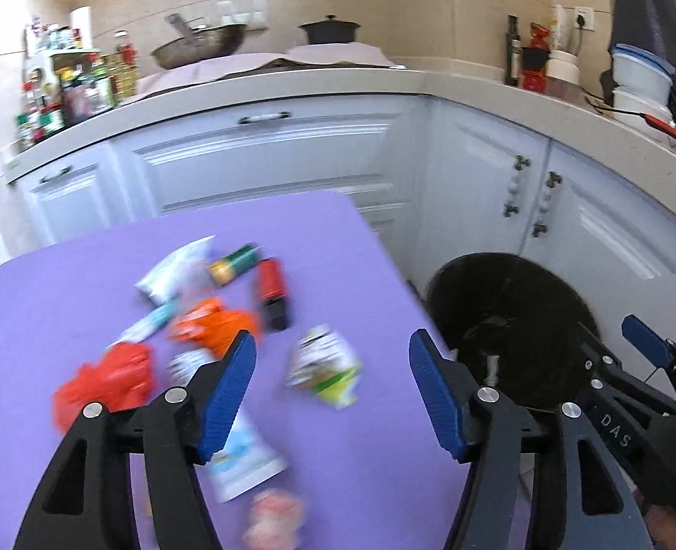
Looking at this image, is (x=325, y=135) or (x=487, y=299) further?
(x=325, y=135)

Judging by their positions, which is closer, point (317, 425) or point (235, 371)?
point (235, 371)

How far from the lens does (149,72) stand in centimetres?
80.6

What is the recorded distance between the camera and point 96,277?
0.290 metres

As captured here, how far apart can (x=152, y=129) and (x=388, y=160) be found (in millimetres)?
595

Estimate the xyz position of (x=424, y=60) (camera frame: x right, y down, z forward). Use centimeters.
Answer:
(28.1, -68.0, 76.4)

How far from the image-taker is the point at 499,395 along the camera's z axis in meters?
0.073

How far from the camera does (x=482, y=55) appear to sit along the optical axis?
2.085ft

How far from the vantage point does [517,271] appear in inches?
16.61

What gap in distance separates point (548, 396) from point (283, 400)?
1.320ft

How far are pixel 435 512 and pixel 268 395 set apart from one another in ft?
0.431

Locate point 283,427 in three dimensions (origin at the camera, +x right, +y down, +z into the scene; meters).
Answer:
(-0.034, 0.097, 0.173)

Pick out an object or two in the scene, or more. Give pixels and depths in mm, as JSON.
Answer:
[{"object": "red crumpled wrapper", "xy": [106, 379], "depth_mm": 148}, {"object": "bin", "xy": [503, 281], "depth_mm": 437}, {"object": "counter", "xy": [283, 85], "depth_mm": 551}, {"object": "wok", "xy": [199, 43], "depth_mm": 567}, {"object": "black pot", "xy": [329, 31], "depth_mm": 685}, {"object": "green-and-white packet", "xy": [325, 367], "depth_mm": 185}]

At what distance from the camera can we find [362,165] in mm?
738

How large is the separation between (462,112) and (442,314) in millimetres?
458

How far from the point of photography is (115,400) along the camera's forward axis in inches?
5.87

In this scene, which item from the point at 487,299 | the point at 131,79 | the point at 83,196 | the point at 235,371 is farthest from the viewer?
the point at 131,79

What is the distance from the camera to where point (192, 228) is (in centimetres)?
36.9
